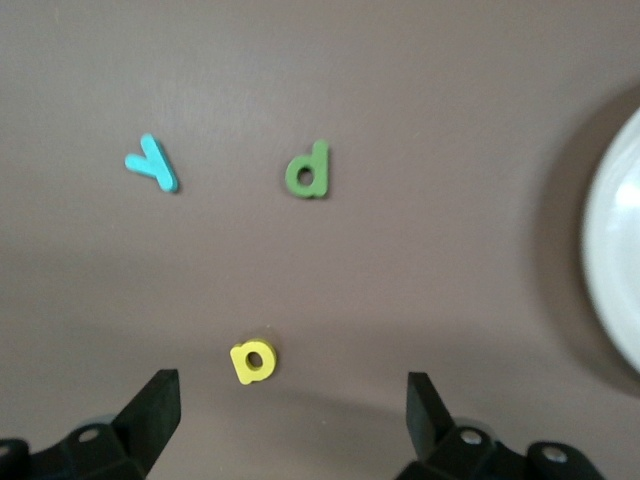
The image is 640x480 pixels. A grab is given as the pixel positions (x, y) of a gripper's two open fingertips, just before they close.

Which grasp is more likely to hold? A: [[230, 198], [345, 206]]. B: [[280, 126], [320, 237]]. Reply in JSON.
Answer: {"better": "B", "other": "slips"}

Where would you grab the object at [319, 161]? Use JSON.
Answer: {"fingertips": [[270, 171], [346, 170]]}

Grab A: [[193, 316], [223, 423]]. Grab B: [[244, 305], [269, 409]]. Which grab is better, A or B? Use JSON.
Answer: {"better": "B", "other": "misses"}

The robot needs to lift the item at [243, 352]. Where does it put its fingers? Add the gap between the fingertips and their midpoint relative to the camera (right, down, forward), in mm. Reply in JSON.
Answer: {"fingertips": [[219, 367], [292, 347]], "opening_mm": 47, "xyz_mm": [-41, 71, 236]}

